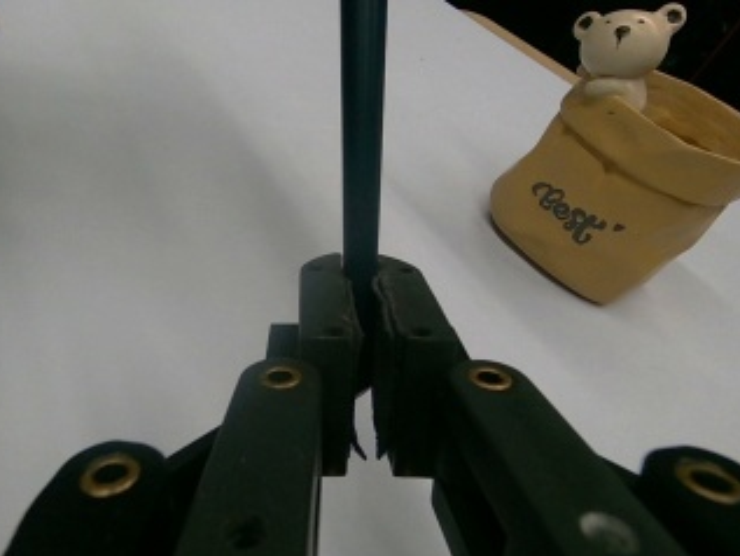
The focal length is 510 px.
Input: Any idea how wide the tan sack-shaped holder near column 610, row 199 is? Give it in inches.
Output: 2.8 in
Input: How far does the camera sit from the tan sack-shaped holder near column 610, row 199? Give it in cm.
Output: 19.5 cm
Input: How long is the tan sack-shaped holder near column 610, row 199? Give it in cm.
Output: 10.0 cm
